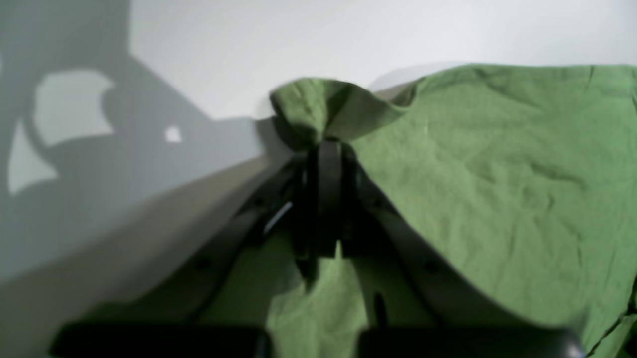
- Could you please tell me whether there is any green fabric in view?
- Yes, there is a piece of green fabric in view.
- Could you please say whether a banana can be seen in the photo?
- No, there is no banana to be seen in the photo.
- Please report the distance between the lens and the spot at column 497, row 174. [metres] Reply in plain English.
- The camera is 0.201 m from the spot at column 497, row 174.
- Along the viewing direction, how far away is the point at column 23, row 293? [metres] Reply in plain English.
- Close to 0.107 m.
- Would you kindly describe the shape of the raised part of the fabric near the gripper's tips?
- It is bunched up into an uneven, rounded fold.
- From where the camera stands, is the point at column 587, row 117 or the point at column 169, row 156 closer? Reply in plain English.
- The point at column 169, row 156 is the nearer one.
